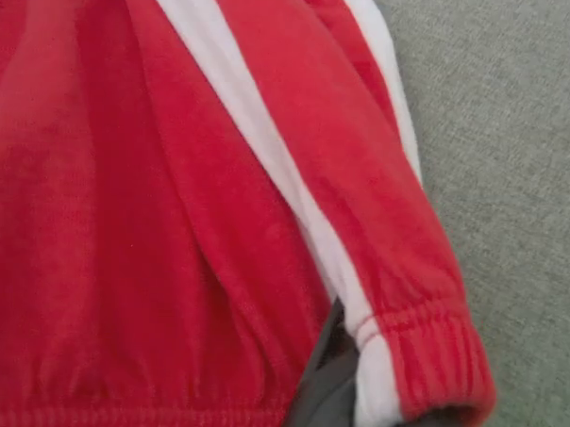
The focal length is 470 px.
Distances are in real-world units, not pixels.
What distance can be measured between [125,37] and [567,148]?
0.470 feet

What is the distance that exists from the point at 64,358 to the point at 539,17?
195 mm

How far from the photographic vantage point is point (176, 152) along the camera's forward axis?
0.135 m

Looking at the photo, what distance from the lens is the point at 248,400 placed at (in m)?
0.105

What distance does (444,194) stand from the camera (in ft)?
0.430

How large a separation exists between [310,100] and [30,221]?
0.237 ft

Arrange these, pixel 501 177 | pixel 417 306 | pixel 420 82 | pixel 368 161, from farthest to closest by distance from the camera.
pixel 420 82, pixel 501 177, pixel 368 161, pixel 417 306

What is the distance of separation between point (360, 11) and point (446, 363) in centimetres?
12.6

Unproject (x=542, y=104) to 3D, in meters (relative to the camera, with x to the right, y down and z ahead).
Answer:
(0.086, -0.038, 0.147)

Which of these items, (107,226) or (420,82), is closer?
(107,226)

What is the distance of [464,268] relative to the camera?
11.8 centimetres

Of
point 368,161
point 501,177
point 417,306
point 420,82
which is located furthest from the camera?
point 420,82

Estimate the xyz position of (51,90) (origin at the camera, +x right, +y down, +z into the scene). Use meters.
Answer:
(-0.062, -0.033, 0.140)

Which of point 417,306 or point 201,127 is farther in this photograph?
point 201,127

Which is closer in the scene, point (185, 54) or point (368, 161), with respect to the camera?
point (368, 161)

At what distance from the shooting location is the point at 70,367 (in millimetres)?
106

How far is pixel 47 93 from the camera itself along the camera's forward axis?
0.139 m

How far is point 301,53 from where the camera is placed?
0.129m

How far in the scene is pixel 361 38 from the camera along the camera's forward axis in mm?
151

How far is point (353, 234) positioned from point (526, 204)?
6.3 centimetres

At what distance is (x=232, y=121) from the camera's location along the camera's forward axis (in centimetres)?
13.2

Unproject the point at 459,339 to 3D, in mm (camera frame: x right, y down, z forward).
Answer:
(30, 22, 77)

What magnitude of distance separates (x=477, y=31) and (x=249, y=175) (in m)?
0.110
